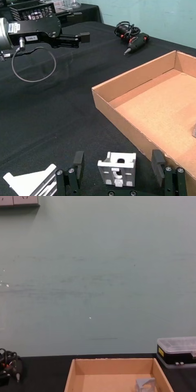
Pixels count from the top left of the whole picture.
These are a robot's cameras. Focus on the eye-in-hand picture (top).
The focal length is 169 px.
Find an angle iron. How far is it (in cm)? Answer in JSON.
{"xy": [117, 166], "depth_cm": 15.8}
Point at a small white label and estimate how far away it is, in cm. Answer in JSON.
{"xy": [32, 38], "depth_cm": 32.0}
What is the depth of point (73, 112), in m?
0.292
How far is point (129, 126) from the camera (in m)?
0.211
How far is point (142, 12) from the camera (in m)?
0.908
